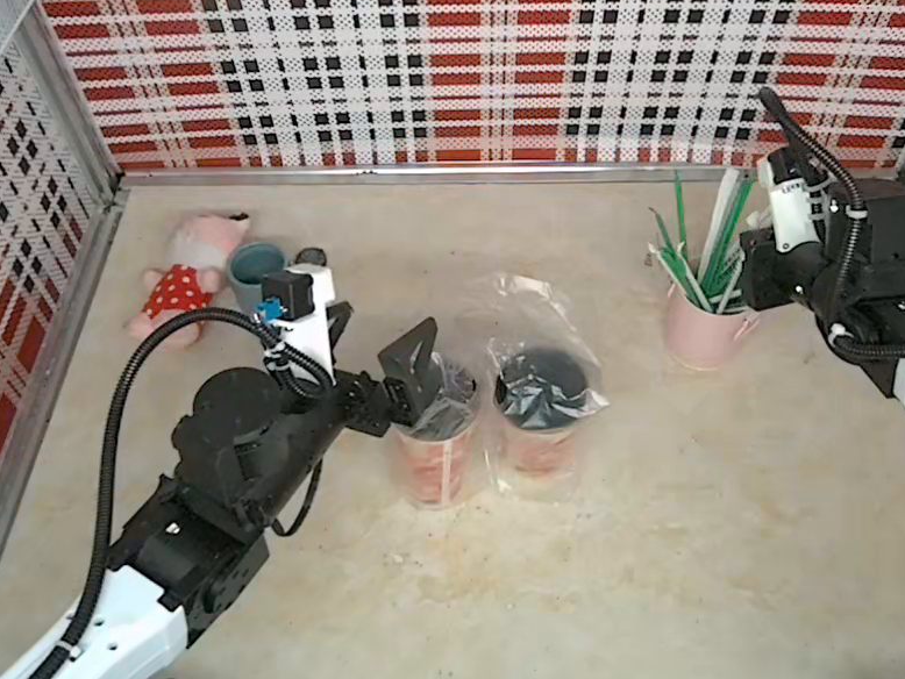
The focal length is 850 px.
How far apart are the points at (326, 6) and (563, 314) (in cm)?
53.8
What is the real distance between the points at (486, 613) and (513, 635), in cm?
3.3
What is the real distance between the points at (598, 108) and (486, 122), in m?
0.163
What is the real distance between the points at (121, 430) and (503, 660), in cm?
43.4
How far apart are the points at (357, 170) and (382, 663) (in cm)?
70.0
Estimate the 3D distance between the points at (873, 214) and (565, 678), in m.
0.514
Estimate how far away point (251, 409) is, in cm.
55.5
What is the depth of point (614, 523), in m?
0.909
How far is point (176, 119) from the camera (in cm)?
120.4
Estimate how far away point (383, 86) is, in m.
1.181
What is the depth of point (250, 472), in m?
0.567
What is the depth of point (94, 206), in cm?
126.2
